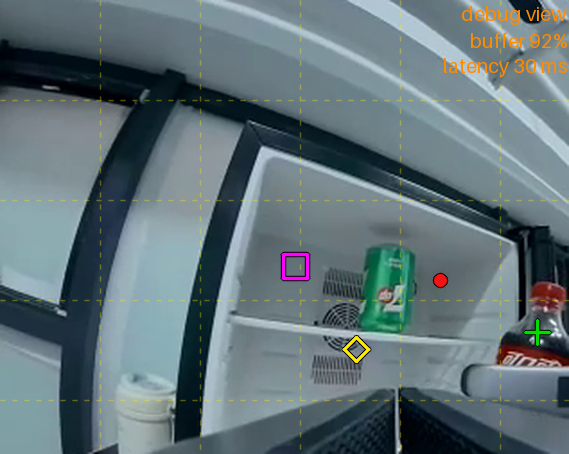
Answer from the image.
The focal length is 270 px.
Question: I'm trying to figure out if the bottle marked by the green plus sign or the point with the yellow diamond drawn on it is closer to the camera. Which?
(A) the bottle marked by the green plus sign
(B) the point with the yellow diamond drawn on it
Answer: A

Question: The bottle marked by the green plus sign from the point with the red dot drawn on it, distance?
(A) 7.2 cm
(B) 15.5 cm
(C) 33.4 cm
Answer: C

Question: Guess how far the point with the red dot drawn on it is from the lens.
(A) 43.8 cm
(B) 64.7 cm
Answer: A

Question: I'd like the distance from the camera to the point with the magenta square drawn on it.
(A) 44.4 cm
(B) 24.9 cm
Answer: A

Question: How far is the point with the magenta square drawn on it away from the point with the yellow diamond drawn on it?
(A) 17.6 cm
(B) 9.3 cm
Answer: A

